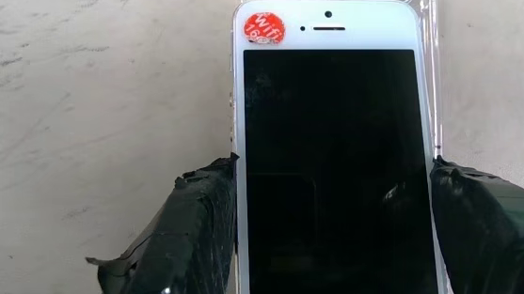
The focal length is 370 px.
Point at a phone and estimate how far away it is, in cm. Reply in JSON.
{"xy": [341, 68], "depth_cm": 10.6}
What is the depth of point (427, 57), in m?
0.125
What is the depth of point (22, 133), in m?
0.109
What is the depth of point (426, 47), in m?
0.125
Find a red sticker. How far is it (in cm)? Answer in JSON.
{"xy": [264, 27], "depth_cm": 10.7}
